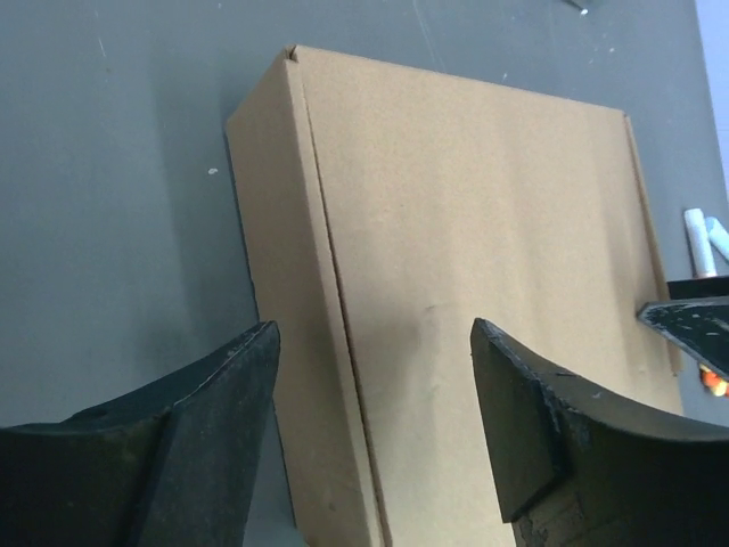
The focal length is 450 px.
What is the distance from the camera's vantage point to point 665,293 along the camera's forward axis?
0.968ft

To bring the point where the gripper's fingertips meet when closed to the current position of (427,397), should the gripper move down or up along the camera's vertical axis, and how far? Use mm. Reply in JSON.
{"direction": "down", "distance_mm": 26}

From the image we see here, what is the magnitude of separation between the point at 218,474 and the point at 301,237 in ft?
0.261

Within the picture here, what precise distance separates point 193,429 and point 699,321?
0.279m

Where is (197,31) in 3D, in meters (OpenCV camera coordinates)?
(-0.075, -0.106, 0.192)

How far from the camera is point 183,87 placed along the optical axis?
0.610 feet

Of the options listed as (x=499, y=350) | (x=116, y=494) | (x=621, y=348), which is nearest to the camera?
(x=116, y=494)

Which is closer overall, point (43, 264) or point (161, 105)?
point (43, 264)

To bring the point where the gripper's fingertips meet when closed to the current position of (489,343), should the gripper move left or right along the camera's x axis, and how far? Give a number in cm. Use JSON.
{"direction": "right", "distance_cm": 3.3}

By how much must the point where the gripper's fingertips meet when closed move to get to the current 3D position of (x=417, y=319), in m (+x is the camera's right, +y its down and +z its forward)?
(0.017, -0.002, 0.016)

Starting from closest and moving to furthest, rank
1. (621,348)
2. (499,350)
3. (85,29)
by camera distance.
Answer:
(499,350), (85,29), (621,348)

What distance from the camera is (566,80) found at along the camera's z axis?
37.9 centimetres

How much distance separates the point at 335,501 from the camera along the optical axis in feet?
0.520

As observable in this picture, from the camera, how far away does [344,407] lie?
0.475 ft

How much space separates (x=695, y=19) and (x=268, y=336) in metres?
0.769

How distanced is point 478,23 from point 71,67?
0.262 metres

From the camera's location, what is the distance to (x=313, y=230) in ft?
0.476

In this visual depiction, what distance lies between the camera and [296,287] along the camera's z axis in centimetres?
15.9

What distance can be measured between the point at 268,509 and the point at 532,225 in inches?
6.94

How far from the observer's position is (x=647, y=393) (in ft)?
0.881

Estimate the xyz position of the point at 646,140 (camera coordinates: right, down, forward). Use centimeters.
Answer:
(29.1, -14.1, 46.4)

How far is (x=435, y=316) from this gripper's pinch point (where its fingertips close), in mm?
32

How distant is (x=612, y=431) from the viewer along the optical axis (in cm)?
6.1

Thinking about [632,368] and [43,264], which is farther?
[632,368]

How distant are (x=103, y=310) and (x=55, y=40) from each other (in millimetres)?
100

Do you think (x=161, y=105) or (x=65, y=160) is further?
(x=161, y=105)

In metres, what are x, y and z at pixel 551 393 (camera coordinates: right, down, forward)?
(0.035, 0.023, 0.085)
